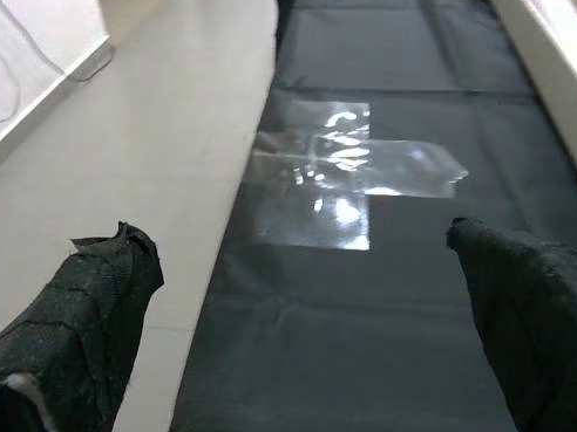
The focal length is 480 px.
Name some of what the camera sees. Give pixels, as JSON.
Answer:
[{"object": "clear plastic wrapper", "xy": [347, 170]}]

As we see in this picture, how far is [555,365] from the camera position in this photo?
0.072 m

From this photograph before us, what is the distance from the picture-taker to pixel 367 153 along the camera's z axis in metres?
0.282

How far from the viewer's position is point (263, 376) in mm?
173

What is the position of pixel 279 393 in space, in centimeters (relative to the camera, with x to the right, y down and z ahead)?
(-0.3, 6.2, 16.9)

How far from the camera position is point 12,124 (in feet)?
5.107

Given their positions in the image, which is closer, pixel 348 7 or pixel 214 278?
pixel 214 278

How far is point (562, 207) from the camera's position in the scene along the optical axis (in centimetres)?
24.5

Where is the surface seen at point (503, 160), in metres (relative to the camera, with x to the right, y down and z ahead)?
(0.123, -0.032, 0.276)

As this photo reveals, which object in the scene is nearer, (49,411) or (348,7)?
(49,411)

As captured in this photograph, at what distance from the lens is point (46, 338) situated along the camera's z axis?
64 mm

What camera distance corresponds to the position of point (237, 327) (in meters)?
0.189

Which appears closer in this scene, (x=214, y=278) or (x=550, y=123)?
(x=214, y=278)

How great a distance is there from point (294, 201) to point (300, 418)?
0.114m

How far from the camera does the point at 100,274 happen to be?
0.078 m

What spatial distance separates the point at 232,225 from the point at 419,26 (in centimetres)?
31.0

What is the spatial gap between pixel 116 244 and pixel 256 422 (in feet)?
0.320

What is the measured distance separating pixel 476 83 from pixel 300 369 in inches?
10.55
